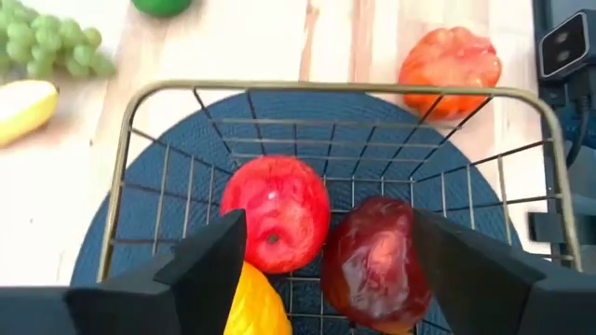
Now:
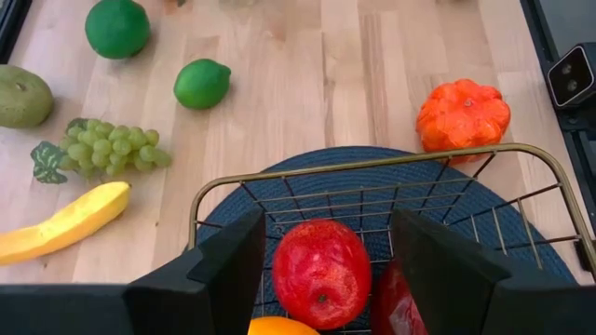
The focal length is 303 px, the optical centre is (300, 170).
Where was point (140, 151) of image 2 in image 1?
[73, 50]
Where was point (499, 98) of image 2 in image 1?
[494, 53]
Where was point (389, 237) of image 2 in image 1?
[353, 188]
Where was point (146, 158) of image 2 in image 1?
[82, 61]
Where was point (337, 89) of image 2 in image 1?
[320, 20]
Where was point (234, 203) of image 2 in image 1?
[186, 131]
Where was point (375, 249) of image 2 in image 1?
[336, 199]
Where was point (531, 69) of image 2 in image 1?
[524, 36]
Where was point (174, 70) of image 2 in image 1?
out of view
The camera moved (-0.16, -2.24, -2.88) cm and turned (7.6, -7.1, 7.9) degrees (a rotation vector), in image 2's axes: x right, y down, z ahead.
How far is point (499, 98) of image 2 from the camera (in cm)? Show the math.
Same point in image 1: (494, 53)
Lens distortion: small
With the camera's turn undone = (494, 53) rotated by (-7.6, 7.1, -7.9) degrees = (523, 60)
Parallax in y = 60 - 98 = -38 px
Pixels from centre = 60 - 170 = -110 px
Depth = (focal length * move down - pixels from centre * move ahead) / parallax = (303 * (-2.24) - (-110) * (-2.88)) / (-38) = (-678.72 - 316.8) / (-38) = -995.52 / (-38) = 26.2 cm
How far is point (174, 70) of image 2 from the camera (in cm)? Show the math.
Same point in image 1: out of view, so can't triangulate
Estimated depth: about 40.6 cm
